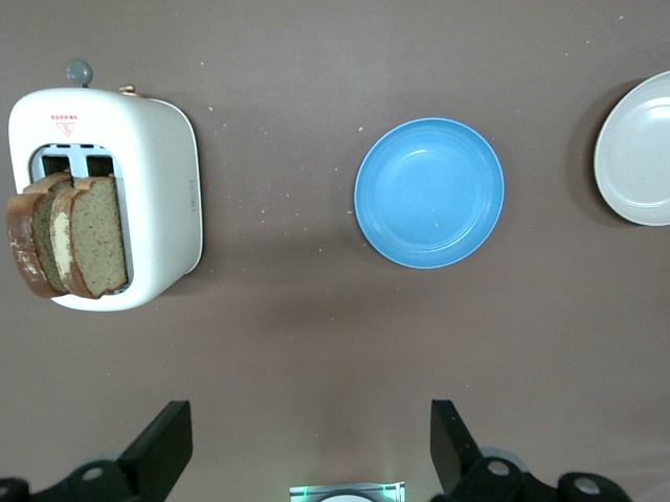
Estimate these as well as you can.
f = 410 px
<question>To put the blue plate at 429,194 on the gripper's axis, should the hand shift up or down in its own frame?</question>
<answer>up</answer>
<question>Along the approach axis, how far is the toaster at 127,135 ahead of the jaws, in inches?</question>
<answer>9.0</answer>
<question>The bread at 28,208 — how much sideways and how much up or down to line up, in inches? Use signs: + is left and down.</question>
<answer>9.7, -3.4</answer>
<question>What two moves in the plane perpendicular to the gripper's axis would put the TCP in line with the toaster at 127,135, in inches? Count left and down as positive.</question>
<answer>7.4, -6.1</answer>
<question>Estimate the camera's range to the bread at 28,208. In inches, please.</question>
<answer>13.2</answer>
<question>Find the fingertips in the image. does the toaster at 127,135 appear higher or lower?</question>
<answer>higher</answer>
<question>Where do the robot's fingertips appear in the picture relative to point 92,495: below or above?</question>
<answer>above</answer>
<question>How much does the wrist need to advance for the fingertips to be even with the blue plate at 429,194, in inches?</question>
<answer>15.7</answer>
